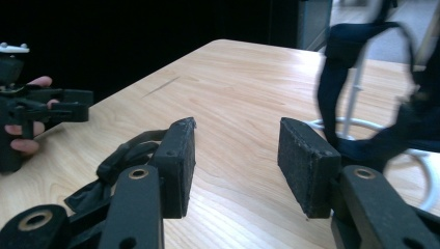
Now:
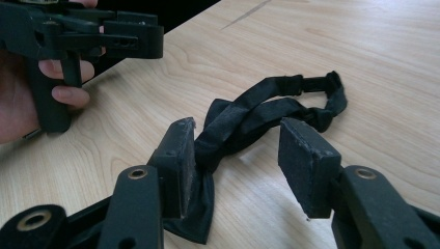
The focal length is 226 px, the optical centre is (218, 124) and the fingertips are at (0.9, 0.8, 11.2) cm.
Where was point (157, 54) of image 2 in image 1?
[84, 119]
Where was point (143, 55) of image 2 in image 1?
[75, 120]
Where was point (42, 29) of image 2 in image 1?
[13, 110]
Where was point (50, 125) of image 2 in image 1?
[6, 165]
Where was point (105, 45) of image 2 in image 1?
[51, 115]
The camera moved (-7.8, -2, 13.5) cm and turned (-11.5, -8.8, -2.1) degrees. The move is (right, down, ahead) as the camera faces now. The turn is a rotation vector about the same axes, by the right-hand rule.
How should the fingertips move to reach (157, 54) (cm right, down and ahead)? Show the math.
In image 1: (84, 119)
Lens distortion: small, but the parallax is too slight for a reliable depth
Estimated depth ≈ 16.2 cm
Right of the camera = (x - centre x) * depth / focal length = (157 - 218) * 16.2 / 226 = -4.4 cm
Down from the camera = (y - centre y) * depth / focal length = (54 - 124) * 16.2 / 226 = -5.0 cm
Offset = (right, down, depth) - fingertips = (-4.4, -5.0, 16.2) - (0.9, 0.8, 11.2) = (-5.3, -5.8, 5.0) cm
Would closing now pinch that exact spot? no
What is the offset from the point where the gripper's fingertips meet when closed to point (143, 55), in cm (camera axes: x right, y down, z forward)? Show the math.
In image 1: (75, 120)
Lens distortion: small, but the parallax is too slight for a reliable depth
Estimated depth ≈ 15.9 cm
Right of the camera = (x - centre x) * depth / focal length = (143 - 218) * 15.9 / 226 = -5.3 cm
Down from the camera = (y - centre y) * depth / focal length = (55 - 124) * 15.9 / 226 = -4.9 cm
Offset = (right, down, depth) - fingertips = (-5.3, -4.9, 15.9) - (0.9, 0.8, 11.2) = (-6.2, -5.7, 4.7) cm
Would closing now pinch that exact spot? no
